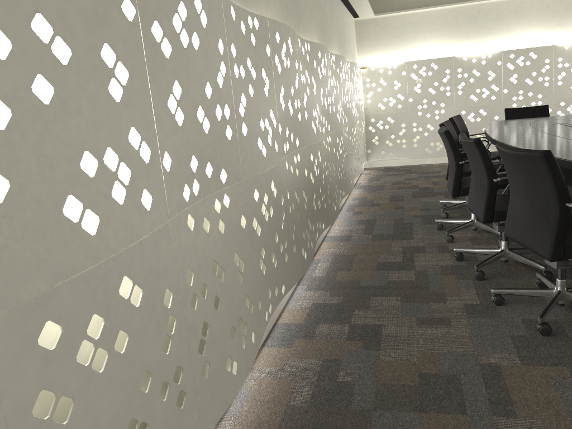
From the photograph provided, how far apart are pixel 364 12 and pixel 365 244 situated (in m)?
3.77

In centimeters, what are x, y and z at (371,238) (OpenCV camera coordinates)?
(62, 18, 362)

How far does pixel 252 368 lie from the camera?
199 cm

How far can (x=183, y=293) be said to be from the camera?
133cm

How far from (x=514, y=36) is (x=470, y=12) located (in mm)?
645

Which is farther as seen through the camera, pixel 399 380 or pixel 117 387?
pixel 399 380

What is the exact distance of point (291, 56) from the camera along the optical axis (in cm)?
264

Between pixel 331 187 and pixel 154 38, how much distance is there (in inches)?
106

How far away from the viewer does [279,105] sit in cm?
240

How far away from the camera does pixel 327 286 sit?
9.13 feet

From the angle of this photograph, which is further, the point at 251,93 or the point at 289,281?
the point at 289,281

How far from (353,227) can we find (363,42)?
12.4 ft

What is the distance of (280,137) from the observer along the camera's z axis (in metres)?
2.39

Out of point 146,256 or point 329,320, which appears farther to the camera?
point 329,320

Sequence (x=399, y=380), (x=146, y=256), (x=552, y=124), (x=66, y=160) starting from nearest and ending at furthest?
(x=66, y=160) < (x=146, y=256) < (x=399, y=380) < (x=552, y=124)

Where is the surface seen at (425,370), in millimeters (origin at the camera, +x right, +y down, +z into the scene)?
(524, 583, 1855)

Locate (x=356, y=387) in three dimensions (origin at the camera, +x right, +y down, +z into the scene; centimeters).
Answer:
(25, 62, 179)

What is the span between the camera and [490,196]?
255 centimetres

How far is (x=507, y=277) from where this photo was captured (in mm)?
2653

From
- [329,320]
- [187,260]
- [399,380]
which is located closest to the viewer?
[187,260]

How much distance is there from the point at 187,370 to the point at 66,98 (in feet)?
2.56

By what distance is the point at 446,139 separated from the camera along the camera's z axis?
3236mm

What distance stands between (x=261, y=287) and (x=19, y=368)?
1.28 metres
